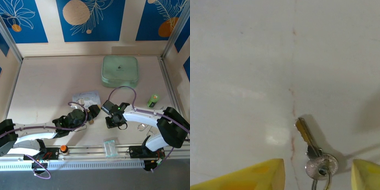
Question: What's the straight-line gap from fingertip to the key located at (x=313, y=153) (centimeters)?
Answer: ~1.0 cm

